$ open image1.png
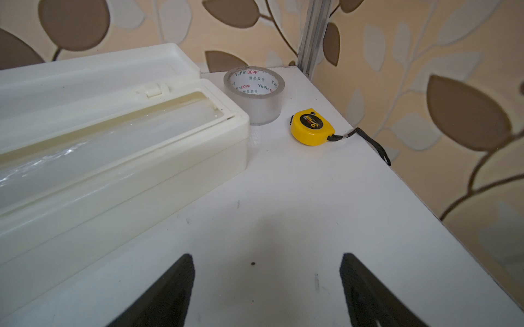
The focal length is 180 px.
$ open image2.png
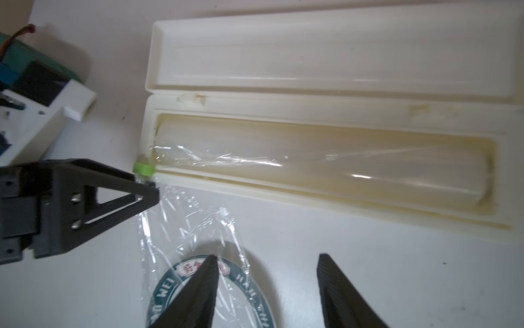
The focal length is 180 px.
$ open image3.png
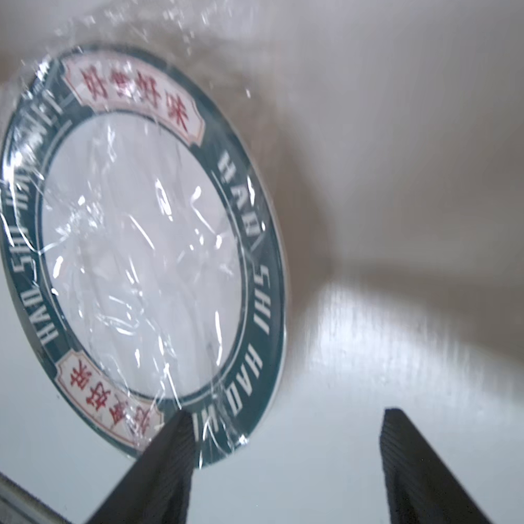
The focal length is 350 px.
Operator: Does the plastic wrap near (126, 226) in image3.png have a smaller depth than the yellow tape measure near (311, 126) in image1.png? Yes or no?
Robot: Yes.
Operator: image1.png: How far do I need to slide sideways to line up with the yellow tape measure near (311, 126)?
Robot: 7cm to the right.
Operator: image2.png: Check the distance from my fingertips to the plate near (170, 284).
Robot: ~24cm.
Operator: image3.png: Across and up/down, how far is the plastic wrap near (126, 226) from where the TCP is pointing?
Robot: 7cm to the left, then 2cm up.
